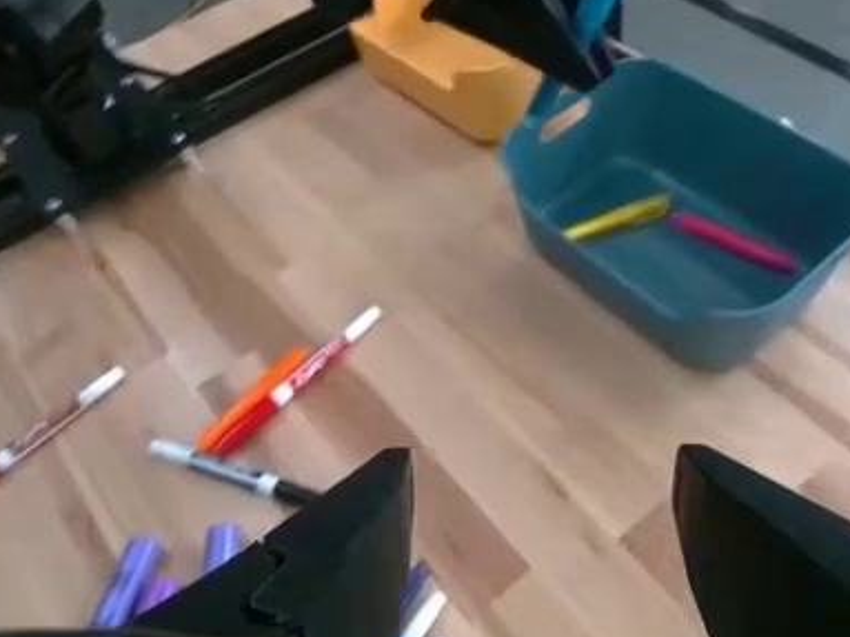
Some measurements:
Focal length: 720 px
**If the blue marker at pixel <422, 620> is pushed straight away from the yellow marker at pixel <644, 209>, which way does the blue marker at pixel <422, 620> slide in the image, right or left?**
left

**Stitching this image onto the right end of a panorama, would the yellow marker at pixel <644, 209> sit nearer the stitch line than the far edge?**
no

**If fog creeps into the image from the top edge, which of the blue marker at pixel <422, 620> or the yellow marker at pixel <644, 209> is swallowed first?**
the yellow marker

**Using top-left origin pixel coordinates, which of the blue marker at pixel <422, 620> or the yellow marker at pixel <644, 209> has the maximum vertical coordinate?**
the blue marker

